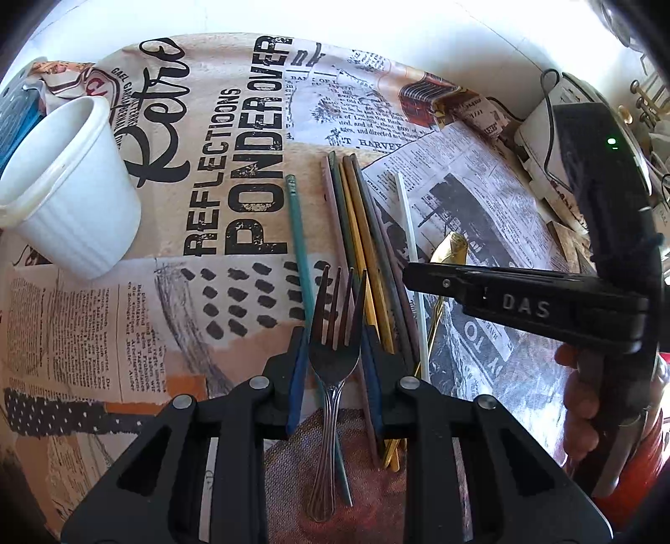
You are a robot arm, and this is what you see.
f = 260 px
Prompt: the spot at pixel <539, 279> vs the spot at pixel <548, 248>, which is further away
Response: the spot at pixel <548, 248>

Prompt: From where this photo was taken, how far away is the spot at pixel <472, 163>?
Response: ~27.7 centimeters

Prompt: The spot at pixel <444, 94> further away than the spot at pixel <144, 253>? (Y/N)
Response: Y

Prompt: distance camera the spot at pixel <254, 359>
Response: ~13.3 centimeters

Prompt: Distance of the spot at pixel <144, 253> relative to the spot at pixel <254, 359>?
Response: ~10.1 centimeters

